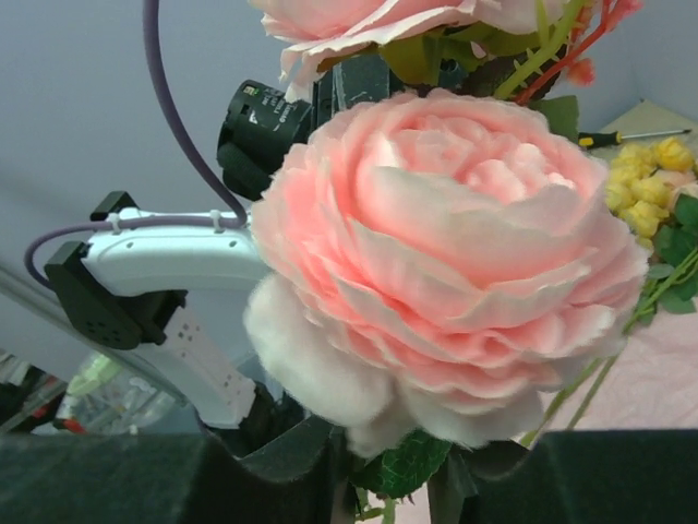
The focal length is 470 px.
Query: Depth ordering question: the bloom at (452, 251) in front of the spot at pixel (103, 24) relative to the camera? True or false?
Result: True
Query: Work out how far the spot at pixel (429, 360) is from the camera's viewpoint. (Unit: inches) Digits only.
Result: 3.6
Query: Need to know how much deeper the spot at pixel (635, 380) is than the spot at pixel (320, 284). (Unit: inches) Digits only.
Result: 15.0
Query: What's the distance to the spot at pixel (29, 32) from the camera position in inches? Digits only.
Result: 25.8
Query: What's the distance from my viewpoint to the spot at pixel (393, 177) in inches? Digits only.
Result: 3.7
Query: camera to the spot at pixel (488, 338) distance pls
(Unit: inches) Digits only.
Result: 3.6
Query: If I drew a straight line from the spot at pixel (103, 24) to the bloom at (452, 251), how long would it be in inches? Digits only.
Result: 28.8
